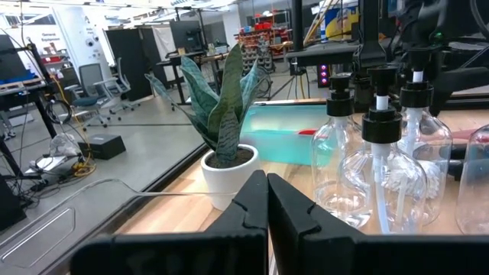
Question: How far is the fingertip position from the potted plant? (Unit: m) Answer in JSON.
Answer: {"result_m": 0.313}

Question: How big is the sideways gap from the hand to the bottle at (x=337, y=138), and which way? (Unit: m) Answer in JSON. Use signs: + is left.
Answer: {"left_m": -0.086}

Question: How far past the fingertips, in the pointing direction, is the bottle at (x=337, y=138)? (Unit: m) Answer in JSON.
Answer: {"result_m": 0.152}

